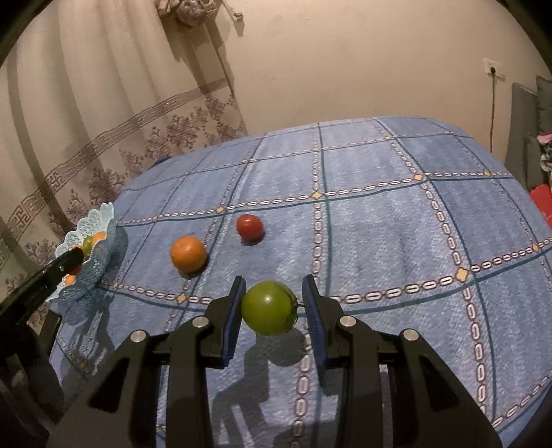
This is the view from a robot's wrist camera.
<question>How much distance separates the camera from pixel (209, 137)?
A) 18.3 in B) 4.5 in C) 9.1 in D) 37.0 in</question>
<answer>D</answer>
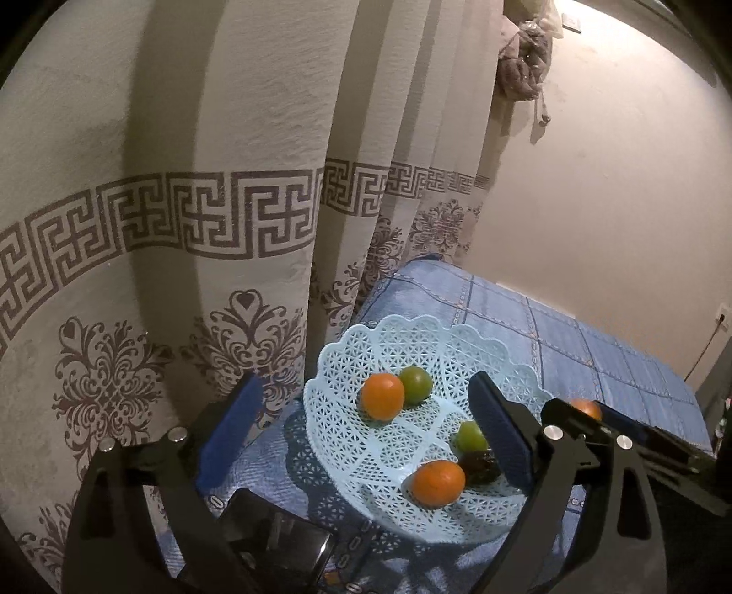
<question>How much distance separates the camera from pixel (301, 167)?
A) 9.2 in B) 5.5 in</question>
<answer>B</answer>
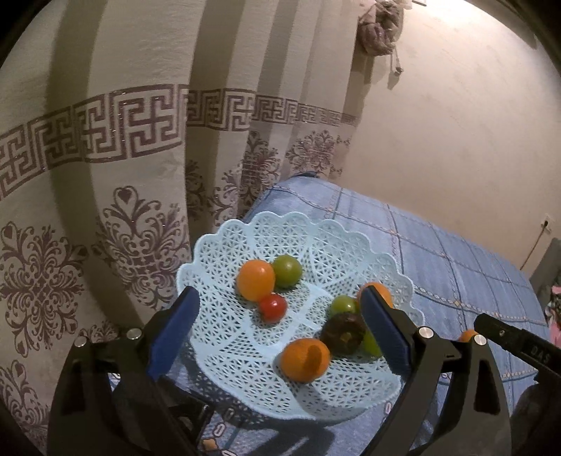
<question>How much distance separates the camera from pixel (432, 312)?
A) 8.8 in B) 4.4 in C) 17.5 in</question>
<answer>A</answer>
